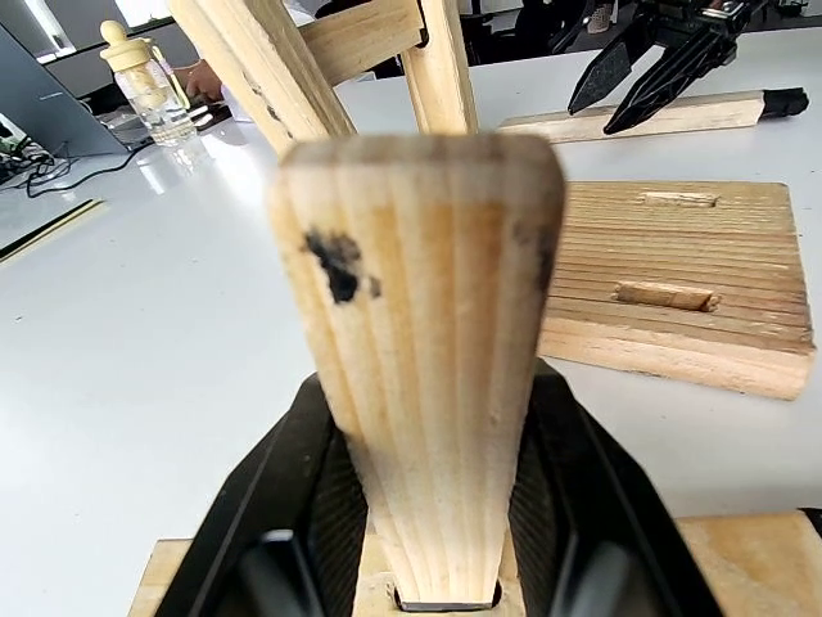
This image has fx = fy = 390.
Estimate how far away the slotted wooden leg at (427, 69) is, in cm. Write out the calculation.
Real size ≈ 3.8 cm
Endpoints: (406, 73), (466, 63)
Size in the image = √((466 - 406)² + (73 - 63)²) = 61 px
Distance = focal length · real size / size in the image = 390 · 3.8 / 61 = 24.3 cm
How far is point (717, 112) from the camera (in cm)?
30.7
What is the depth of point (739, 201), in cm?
19.9
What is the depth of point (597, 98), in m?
0.29
